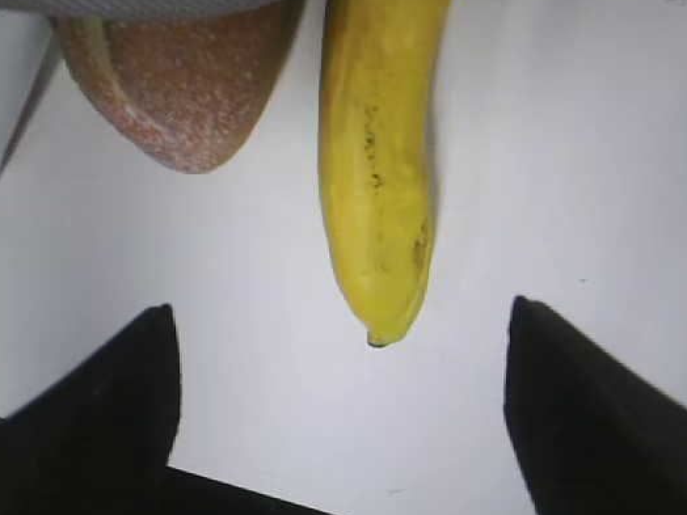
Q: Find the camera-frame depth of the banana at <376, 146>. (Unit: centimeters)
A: 19.1 cm.
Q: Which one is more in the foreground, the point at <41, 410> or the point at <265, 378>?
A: The point at <41, 410>.
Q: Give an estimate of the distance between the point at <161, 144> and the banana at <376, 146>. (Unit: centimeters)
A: 6.4 cm.
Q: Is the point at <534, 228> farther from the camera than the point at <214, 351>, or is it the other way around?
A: The point at <214, 351>.
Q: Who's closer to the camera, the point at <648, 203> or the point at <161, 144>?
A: The point at <161, 144>.
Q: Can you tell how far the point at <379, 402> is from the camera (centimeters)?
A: 27.8 cm.
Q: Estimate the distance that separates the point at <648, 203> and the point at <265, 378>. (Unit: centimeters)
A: 16.7 cm.
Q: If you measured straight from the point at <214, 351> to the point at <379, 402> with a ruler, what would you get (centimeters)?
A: 7.4 cm.
